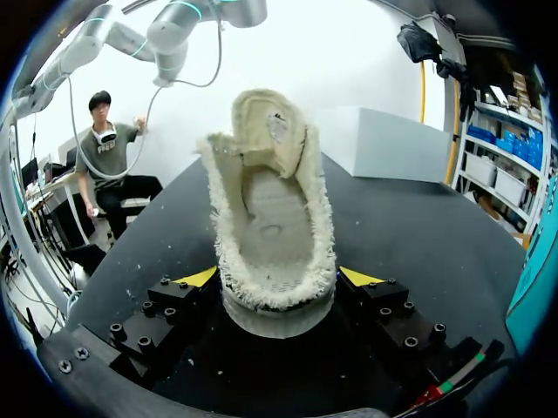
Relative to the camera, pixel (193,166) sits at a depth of 16.6 inches.
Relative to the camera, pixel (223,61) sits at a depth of 43.5 inches.
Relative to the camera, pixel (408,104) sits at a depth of 51.7 inches.
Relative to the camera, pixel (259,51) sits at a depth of 43.3 inches.
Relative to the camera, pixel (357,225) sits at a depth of 7.6 inches.
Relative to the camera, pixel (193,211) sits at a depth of 8.6 inches.
